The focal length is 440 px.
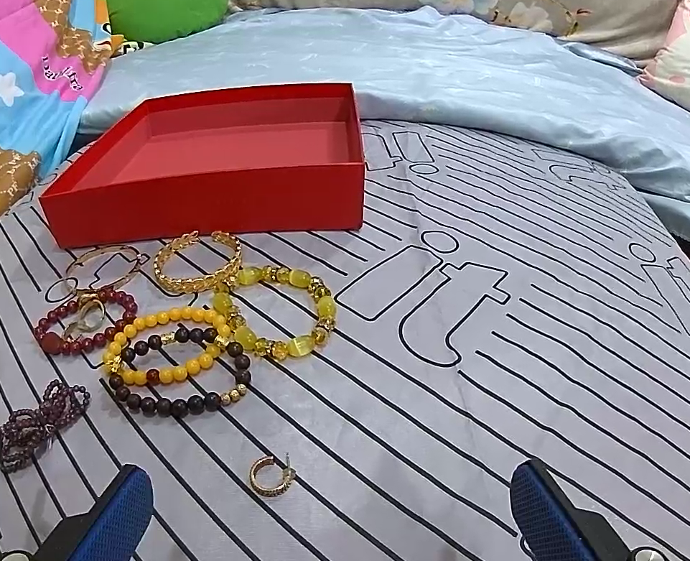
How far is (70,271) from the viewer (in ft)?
0.931

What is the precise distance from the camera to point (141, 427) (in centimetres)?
18.8

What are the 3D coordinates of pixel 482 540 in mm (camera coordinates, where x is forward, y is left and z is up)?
(147, -56, -100)

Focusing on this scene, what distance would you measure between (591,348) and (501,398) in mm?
74

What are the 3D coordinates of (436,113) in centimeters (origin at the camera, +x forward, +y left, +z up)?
(47.1, -10.2, 19.1)

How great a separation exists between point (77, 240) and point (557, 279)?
0.351m

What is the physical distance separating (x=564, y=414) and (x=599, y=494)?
0.045 m

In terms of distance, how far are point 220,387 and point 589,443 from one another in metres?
0.183

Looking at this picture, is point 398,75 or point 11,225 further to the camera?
point 398,75

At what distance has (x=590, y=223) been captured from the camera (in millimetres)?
335

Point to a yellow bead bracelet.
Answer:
[165, 348]

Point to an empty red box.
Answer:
(215, 165)

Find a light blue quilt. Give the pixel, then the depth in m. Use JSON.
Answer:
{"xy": [546, 93], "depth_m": 0.565}

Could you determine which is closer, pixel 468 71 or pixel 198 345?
pixel 198 345

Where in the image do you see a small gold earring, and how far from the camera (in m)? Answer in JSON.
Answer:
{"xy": [271, 475], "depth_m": 0.172}

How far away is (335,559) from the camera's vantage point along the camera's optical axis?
143 mm

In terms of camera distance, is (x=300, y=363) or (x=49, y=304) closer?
(x=300, y=363)

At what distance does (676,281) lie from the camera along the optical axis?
28.0cm

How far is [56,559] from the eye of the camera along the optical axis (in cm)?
5.8

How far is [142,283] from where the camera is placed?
270 mm

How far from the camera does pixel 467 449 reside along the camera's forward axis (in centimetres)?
18.1
